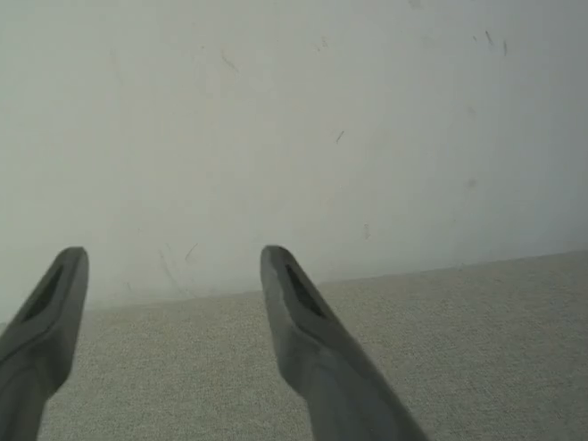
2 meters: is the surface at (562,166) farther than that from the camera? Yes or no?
no
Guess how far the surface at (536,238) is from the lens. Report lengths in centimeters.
64.8
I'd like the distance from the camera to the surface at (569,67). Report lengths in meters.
0.550
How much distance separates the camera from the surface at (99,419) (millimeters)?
305
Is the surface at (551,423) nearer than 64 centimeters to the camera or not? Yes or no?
yes
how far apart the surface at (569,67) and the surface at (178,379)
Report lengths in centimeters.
53.6
